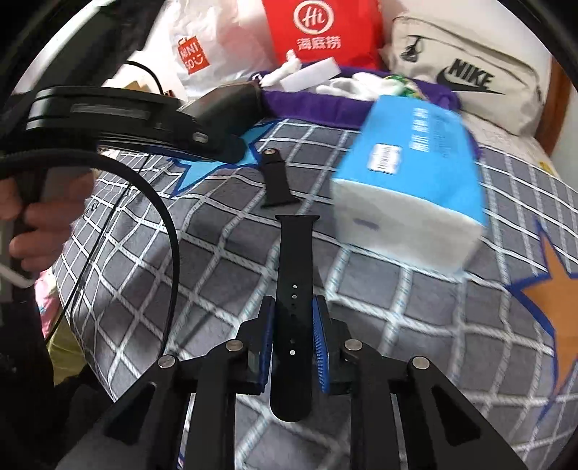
Q: Which would the camera see as farther away: the long black strap near 293,289 or the bed near 217,260?
A: the bed
Q: Where along the depth axis is the point at 359,185, counting from the camera?
A: 4.1 inches
Q: Quick one: depth of the point at 473,274?
A: 4.4 inches
Q: Which sits further from the lens, the point at 309,187 or the point at 343,418?
A: the point at 309,187
